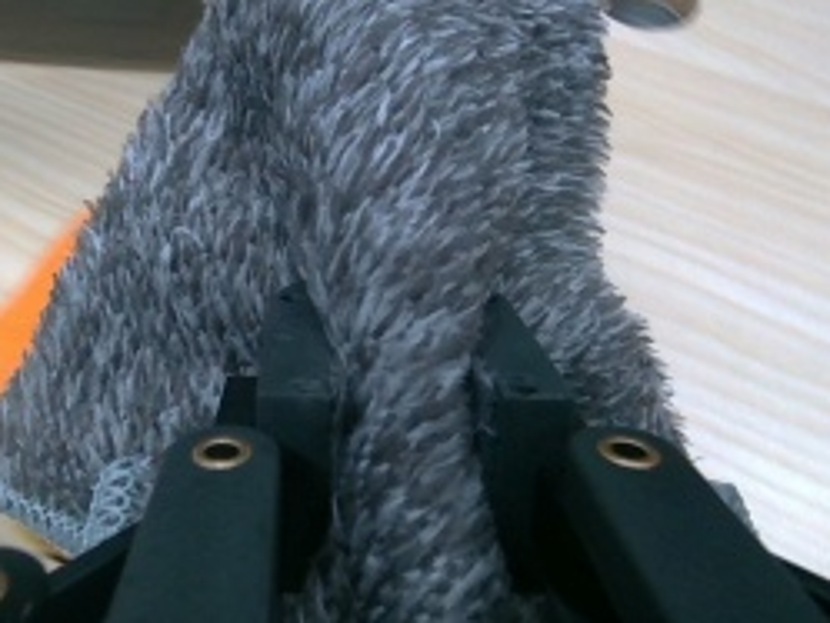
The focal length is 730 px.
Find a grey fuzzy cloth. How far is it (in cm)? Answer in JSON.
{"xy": [398, 141], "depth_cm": 8.9}
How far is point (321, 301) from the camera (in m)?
0.089
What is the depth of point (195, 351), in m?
0.101
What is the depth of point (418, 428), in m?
0.080
